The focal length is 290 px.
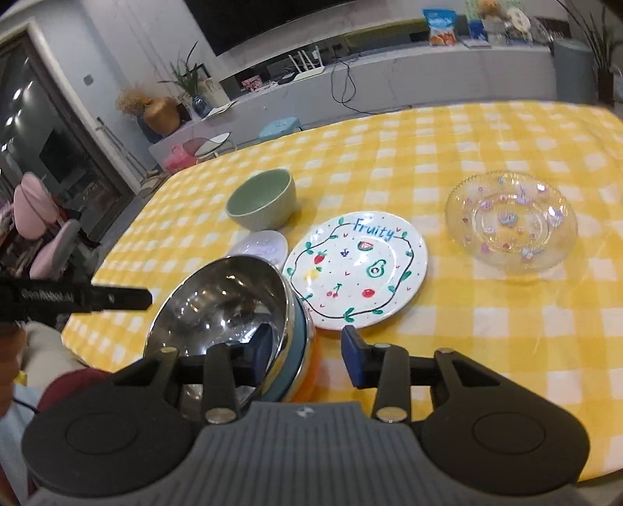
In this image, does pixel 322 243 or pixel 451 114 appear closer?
pixel 322 243

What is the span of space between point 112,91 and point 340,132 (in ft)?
8.581

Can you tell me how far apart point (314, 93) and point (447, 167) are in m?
1.483

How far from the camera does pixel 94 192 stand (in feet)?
8.236

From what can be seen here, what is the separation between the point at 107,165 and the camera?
2121 mm

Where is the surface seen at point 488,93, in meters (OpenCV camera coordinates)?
(0.983, -0.921, 1.168)

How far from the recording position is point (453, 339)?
201 mm

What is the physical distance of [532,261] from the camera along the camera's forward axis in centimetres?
20.4

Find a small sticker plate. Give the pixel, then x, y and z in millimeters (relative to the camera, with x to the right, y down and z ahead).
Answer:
[263, 247], at (-54, -17, 354)

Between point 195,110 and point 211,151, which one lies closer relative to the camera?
point 211,151

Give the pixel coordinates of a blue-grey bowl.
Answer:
(300, 350)

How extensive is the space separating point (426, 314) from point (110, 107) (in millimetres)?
2866

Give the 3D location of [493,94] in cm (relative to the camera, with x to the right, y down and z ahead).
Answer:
(101.3, -91.7, 115.9)

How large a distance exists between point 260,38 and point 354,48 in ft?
2.046

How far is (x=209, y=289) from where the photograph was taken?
20.2 centimetres

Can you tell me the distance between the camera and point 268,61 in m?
1.631

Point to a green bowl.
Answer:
[261, 202]

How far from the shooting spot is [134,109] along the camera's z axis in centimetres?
194.3

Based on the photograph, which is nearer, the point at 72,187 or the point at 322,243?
the point at 322,243

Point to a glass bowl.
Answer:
[510,222]

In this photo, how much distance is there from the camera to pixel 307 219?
371mm

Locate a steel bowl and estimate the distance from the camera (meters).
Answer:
(222, 296), 0.203 meters
